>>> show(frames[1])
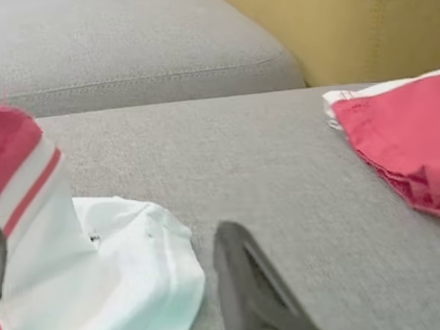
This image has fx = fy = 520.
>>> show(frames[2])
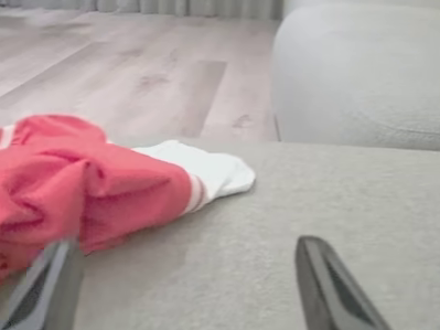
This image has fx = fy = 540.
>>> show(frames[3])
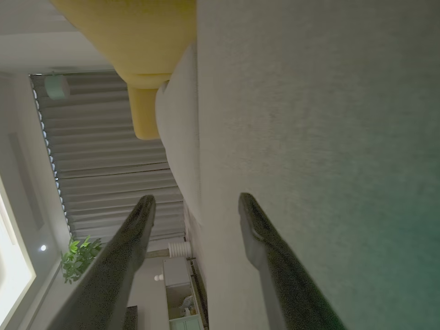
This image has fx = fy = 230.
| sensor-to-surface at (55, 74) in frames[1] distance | 61.4 centimeters |
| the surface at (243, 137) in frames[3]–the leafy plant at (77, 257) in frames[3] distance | 364.5 centimeters |
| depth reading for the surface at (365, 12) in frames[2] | 136.0 centimeters |
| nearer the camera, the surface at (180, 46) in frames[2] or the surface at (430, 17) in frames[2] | The surface at (430, 17) in frames[2] |
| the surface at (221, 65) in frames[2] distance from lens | 239.1 centimeters |
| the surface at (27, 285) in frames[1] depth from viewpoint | 19.7 centimeters |
